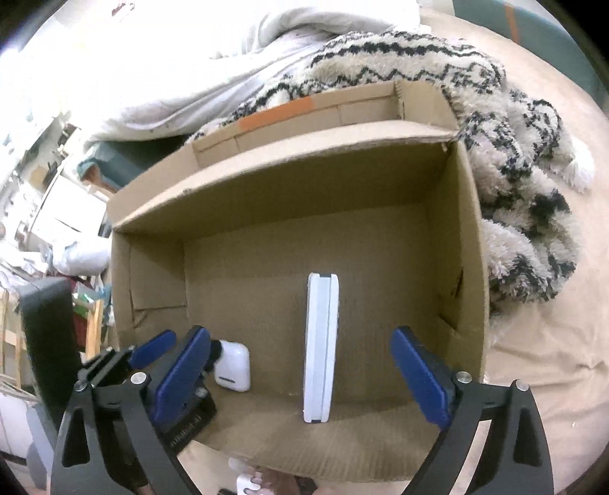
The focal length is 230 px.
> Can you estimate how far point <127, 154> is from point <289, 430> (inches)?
23.5 in
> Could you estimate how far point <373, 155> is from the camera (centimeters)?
10.3 cm
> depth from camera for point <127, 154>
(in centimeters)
38.1 cm
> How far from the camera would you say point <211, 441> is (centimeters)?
13.4 cm
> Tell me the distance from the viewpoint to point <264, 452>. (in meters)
0.126 m
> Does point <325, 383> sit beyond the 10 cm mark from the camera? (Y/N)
Y
